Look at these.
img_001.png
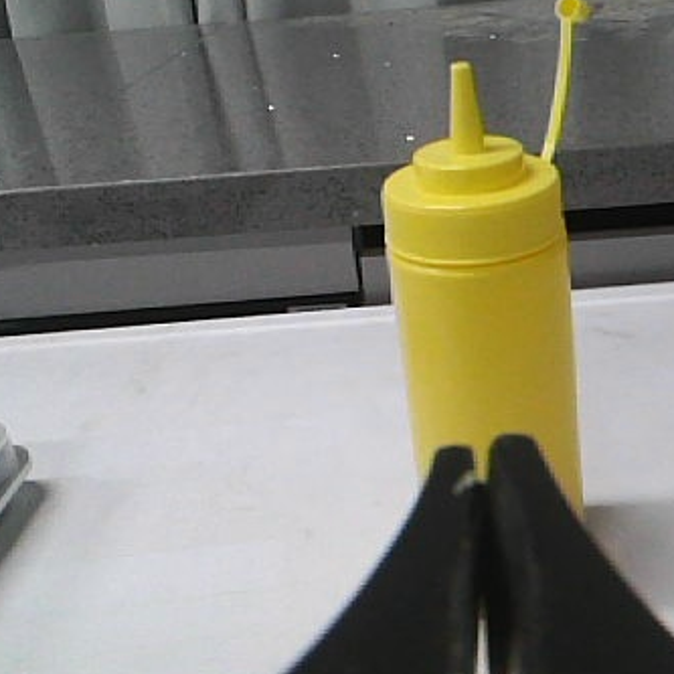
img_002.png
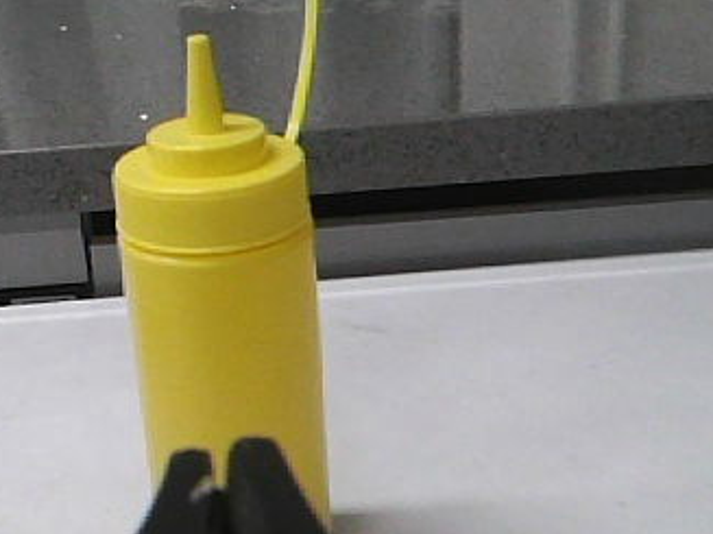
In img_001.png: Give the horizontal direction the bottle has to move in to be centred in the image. left
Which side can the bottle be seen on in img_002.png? left
